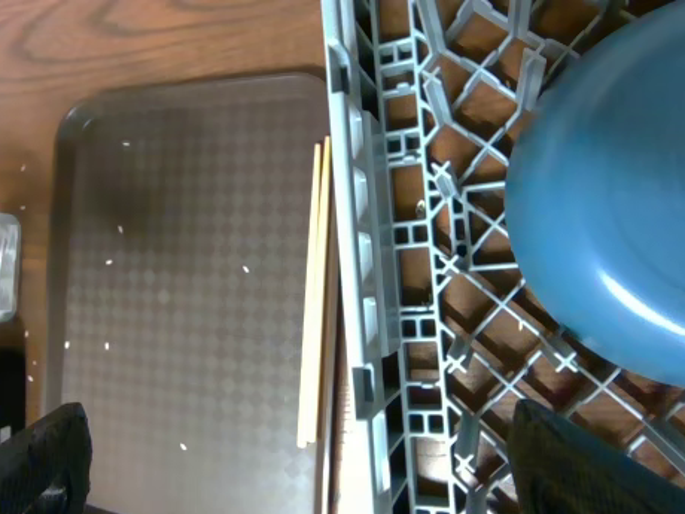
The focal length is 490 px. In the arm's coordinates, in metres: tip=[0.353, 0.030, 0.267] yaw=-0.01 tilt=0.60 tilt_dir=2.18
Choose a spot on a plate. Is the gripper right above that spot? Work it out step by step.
Plate: pixel (651, 195)
Going straight down, the gripper lands at: (441, 334)
Gap right in the picture ≈ 0.100 m
Gap up in the picture ≈ 0.072 m
Picture right, in the arm's axes = (cos(yaw), sin(yaw)) = (cos(-0.01), sin(-0.01)) = (1.000, -0.010)
Picture up, in the arm's axes = (-sin(yaw), cos(yaw)) = (0.010, 1.000)
Move = gap right × picture right + gap up × picture up = 0.100 × (1.000, -0.010) + 0.072 × (0.010, 1.000) = (0.101, 0.071) m
Goal = tip + move = (0.353, 0.030) + (0.101, 0.071) = (0.454, 0.101) m
Distance to move = √(0.101² + 0.071²) = 0.123 m
Lined up (within 0.02 m)? 0.123 ≥ 0.02, so no
